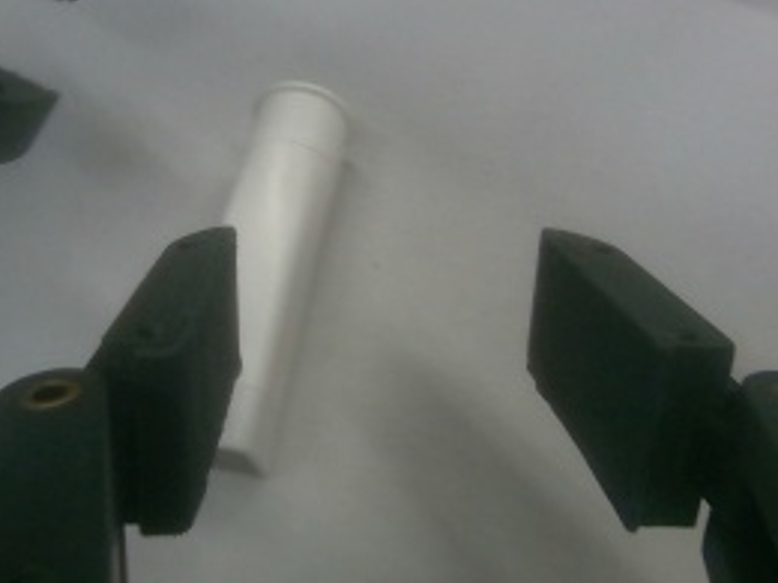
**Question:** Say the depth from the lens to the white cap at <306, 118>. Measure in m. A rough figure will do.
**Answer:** 0.16

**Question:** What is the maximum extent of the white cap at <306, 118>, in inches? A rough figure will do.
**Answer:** 1

